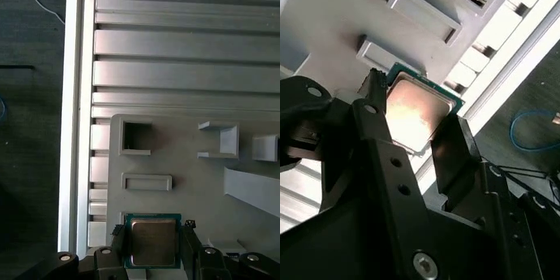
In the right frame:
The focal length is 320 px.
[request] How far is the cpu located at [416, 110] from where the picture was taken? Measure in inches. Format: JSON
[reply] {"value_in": 5.9}
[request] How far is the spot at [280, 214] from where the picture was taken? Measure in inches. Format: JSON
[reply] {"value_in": 14.5}
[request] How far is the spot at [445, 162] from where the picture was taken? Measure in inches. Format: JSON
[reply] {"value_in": 5.6}
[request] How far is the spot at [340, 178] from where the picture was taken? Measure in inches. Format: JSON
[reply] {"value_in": 3.9}
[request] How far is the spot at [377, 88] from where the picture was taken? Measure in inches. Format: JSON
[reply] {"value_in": 5.2}
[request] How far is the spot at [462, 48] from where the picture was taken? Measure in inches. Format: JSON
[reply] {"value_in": 10.3}
